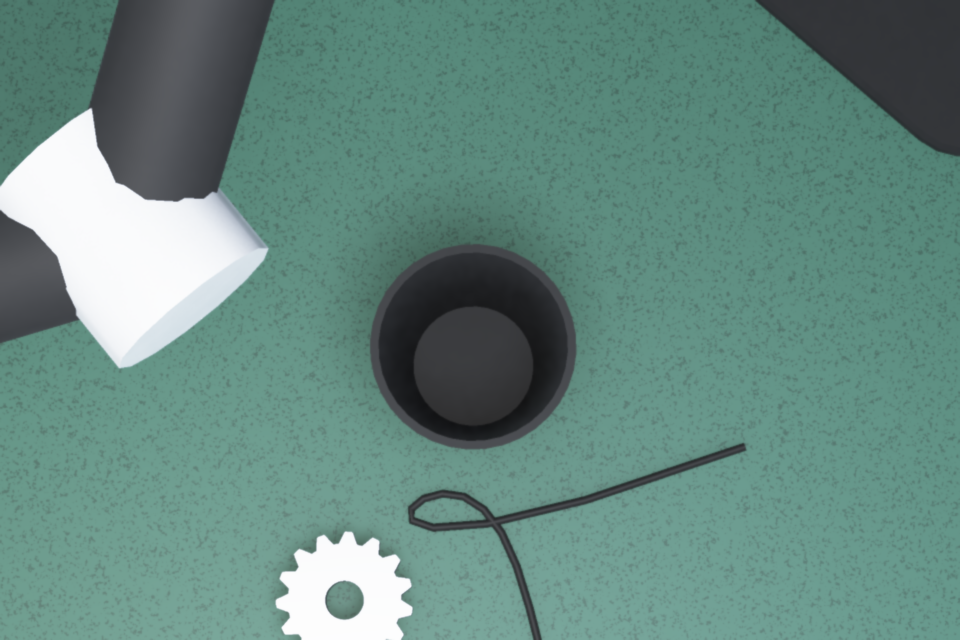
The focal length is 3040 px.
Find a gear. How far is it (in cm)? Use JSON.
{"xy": [336, 571], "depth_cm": 110.6}
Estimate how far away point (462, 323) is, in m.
1.129
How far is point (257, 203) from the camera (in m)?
1.138
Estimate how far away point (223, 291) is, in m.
0.894
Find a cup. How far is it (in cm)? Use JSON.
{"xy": [473, 346], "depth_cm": 112.8}
